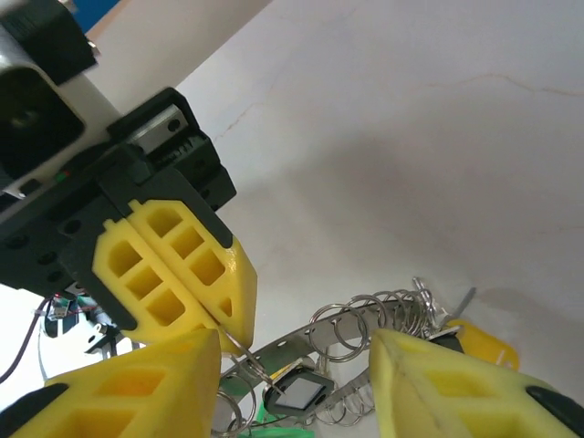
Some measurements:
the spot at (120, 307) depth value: 12.1 cm.
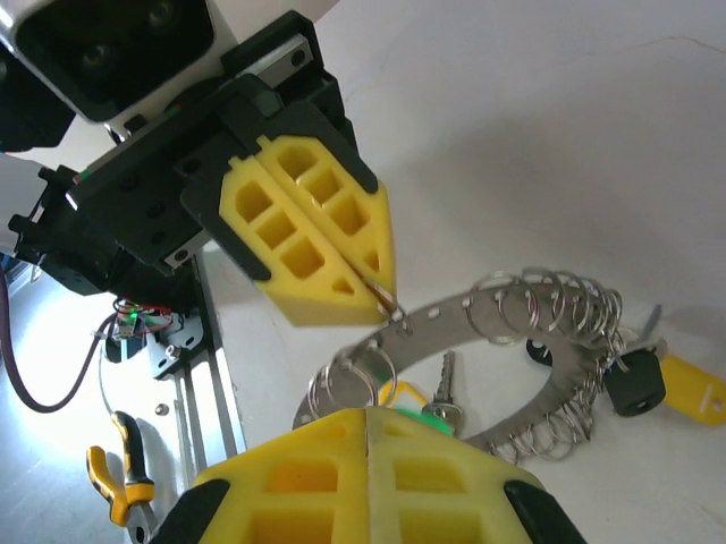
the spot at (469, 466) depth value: 6.8 cm.
